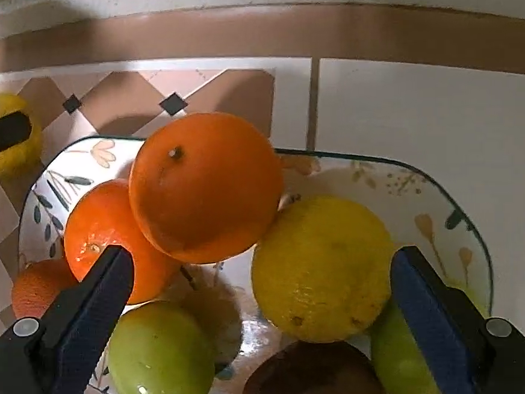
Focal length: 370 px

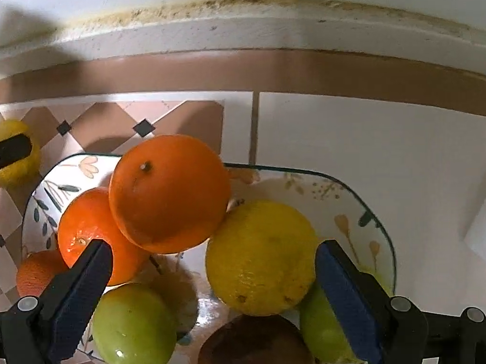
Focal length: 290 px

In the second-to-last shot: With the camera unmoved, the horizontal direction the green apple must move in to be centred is right.
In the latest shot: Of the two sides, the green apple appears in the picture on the left.
